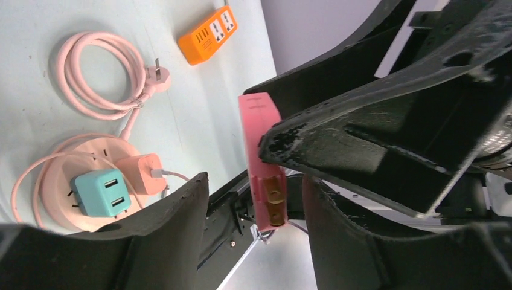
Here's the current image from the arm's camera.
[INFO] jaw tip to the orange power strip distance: 0.351 metres
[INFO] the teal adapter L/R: left
